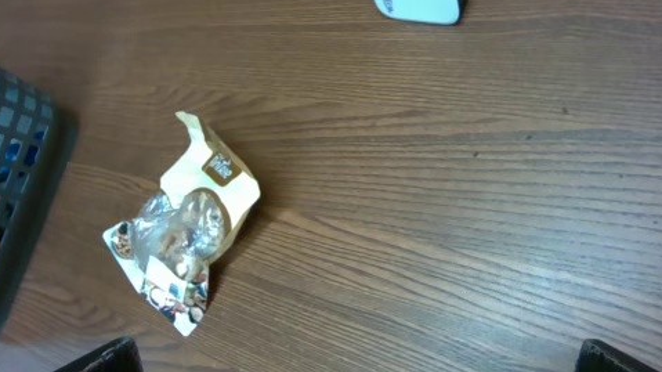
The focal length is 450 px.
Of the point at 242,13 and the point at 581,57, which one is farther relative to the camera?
the point at 242,13

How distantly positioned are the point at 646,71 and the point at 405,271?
25.4cm

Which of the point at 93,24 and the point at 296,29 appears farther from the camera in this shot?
the point at 93,24

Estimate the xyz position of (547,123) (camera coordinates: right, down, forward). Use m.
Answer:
(0.183, -0.052, 0.368)

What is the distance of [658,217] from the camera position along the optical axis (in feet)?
1.028

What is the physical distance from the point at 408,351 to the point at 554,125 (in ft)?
0.741

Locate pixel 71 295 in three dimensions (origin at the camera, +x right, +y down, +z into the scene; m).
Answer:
(-0.325, 0.137, 0.573)

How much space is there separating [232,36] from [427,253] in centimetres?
37.0

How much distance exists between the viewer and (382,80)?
45.4 centimetres

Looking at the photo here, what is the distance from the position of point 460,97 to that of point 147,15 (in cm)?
48.8

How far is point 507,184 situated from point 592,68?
0.120 metres

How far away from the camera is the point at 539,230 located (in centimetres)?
34.8

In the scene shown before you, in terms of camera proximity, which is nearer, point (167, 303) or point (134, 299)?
point (167, 303)

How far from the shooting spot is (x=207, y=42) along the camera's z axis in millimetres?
589

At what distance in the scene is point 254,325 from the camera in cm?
44.2

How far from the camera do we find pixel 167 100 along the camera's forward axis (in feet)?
1.942

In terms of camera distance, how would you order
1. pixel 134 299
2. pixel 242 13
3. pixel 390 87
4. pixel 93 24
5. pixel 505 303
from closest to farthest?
1. pixel 505 303
2. pixel 390 87
3. pixel 134 299
4. pixel 242 13
5. pixel 93 24

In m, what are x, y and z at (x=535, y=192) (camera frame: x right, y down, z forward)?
(0.168, 0.006, 0.357)

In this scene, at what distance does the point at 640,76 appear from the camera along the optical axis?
345 mm

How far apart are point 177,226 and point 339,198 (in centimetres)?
17.0

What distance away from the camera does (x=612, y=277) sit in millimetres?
316

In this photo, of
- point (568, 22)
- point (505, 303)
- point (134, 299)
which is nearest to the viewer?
point (505, 303)

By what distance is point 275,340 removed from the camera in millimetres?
427
